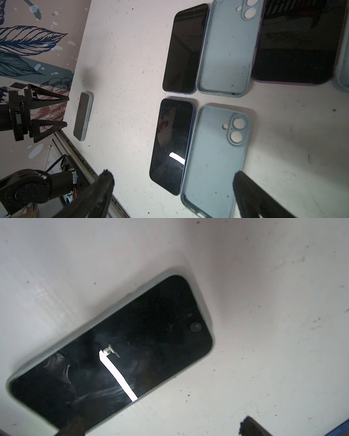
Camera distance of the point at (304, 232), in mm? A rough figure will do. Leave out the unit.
144
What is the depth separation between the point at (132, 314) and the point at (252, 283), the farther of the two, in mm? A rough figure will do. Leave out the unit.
34
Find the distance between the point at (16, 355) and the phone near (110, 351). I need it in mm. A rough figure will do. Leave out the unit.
66
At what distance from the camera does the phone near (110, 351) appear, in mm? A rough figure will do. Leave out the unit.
117
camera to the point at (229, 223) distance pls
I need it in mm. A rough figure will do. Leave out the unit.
122
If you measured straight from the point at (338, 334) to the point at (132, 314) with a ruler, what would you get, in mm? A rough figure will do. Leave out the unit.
238
